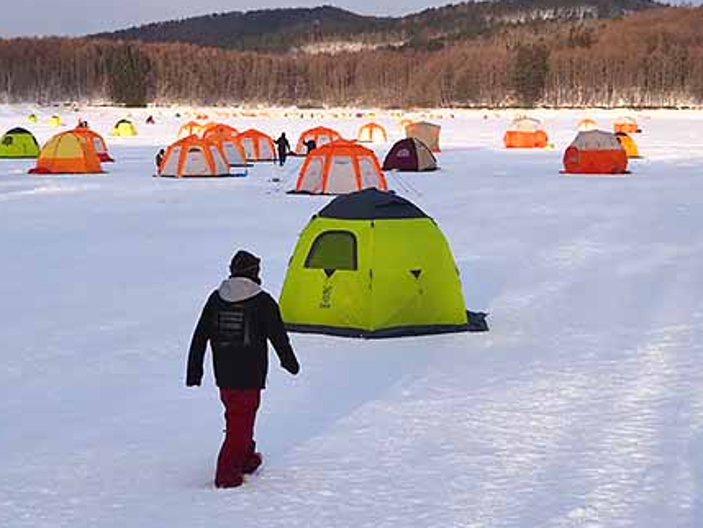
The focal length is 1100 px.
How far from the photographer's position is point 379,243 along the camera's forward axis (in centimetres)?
1044

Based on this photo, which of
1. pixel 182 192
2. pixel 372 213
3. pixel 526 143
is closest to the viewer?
pixel 372 213

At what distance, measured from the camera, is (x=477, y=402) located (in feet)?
27.4

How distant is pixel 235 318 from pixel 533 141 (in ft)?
157

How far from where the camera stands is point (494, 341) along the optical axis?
416 inches

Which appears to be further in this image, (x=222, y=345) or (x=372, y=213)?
(x=372, y=213)

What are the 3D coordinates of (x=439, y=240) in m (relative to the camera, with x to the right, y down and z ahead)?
(0.87, -0.23, 10.76)

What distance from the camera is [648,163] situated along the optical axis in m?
40.8

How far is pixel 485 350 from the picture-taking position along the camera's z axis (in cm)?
1019

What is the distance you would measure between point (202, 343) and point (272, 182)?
25251 mm

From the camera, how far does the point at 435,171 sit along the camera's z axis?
36296 millimetres

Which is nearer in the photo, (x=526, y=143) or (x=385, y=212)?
(x=385, y=212)

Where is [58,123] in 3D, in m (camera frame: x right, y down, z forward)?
(-21.37, -10.20, 79.26)

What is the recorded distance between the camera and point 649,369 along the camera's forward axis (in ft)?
30.8

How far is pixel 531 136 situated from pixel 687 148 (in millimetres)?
7410

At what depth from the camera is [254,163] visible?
41543 millimetres

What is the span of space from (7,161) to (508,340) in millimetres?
33286

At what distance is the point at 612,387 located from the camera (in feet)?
28.8

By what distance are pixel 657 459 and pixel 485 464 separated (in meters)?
1.08

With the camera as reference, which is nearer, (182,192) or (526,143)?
(182,192)

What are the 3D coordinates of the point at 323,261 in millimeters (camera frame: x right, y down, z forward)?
(-273, -25, 10716)

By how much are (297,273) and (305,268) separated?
0.35 ft

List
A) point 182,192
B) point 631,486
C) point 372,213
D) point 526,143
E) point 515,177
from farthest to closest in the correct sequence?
point 526,143, point 515,177, point 182,192, point 372,213, point 631,486
